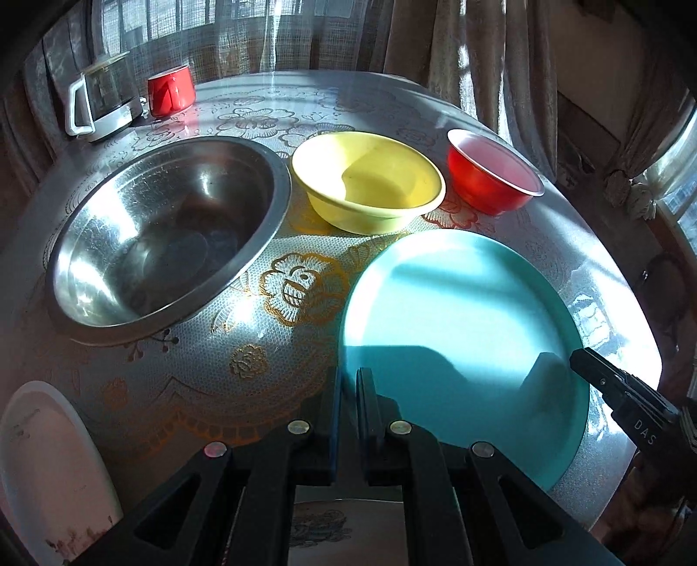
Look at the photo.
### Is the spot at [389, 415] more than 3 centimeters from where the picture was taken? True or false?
true

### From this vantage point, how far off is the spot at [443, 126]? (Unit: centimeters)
36.5 centimeters

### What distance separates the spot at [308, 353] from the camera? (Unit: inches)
5.7 inches

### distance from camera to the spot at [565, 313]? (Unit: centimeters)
17.0 centimeters

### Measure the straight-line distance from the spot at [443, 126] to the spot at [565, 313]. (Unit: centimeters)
37.2 centimeters

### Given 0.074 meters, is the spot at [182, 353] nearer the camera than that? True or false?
false

